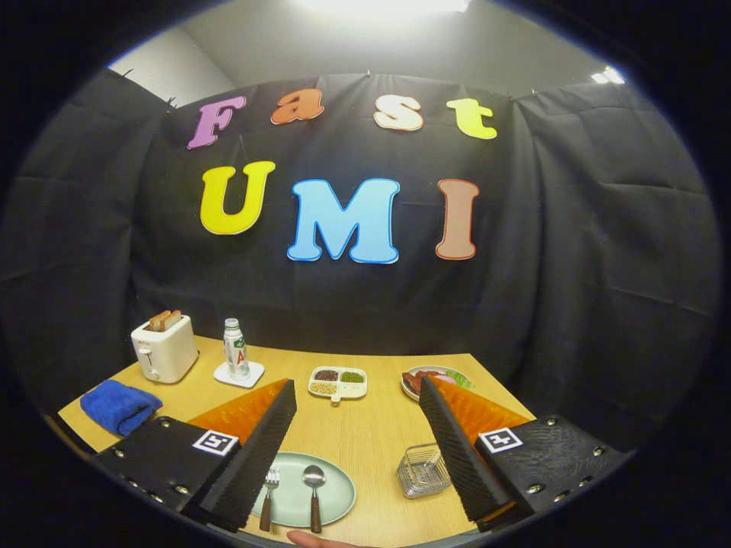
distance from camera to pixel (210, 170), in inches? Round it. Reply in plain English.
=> From where the picture was taken, pixel (210, 170) is about 32 inches away.
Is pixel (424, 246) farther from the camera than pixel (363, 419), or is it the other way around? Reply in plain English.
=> When pixel (424, 246) and pixel (363, 419) are compared by camera distance, the farther is pixel (424, 246).
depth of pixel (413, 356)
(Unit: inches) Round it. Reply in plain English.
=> The image puts pixel (413, 356) at a depth of 34 inches.
